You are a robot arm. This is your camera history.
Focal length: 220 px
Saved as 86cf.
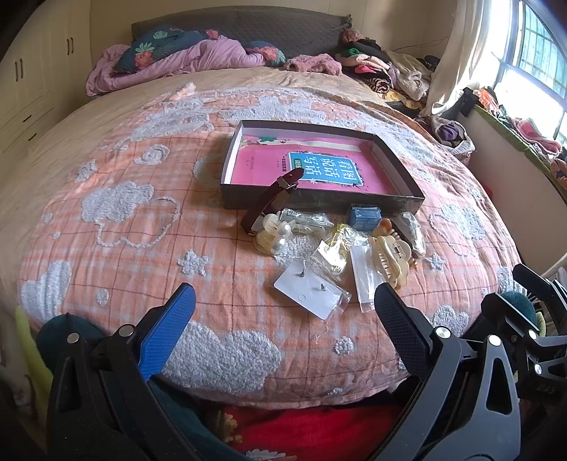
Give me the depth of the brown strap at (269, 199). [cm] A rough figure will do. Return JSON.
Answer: {"answer_cm": 23}
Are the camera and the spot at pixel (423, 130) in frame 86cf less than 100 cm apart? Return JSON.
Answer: {"answer": true}
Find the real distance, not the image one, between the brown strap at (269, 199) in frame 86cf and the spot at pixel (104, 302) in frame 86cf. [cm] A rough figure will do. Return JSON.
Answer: {"answer_cm": 23}
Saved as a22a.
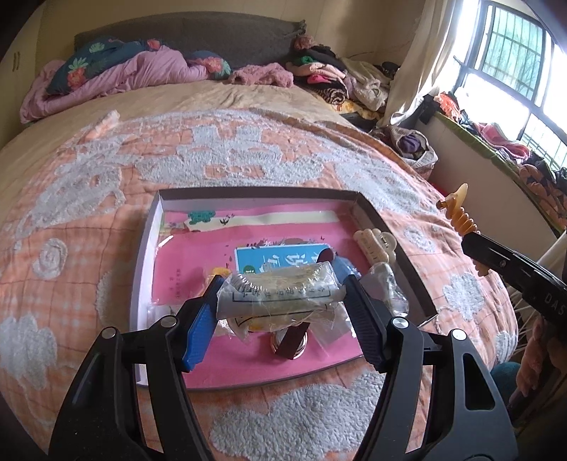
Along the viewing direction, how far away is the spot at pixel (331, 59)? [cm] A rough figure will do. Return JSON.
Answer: {"answer_cm": 134}
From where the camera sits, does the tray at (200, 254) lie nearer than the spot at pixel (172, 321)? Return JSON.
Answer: {"answer": false}
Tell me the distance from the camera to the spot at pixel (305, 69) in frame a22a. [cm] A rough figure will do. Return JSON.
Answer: {"answer_cm": 129}
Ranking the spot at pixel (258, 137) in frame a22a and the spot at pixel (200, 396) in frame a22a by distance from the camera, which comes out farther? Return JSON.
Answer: {"answer": "spot at pixel (258, 137) in frame a22a"}
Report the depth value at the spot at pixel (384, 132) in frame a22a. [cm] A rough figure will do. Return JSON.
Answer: {"answer_cm": 141}
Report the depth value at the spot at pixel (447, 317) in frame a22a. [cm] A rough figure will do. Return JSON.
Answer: {"answer_cm": 23}
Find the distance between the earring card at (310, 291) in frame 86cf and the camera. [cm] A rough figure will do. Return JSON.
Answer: {"answer_cm": 21}
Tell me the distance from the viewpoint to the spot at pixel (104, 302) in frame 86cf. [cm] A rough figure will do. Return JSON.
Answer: {"answer_cm": 18}
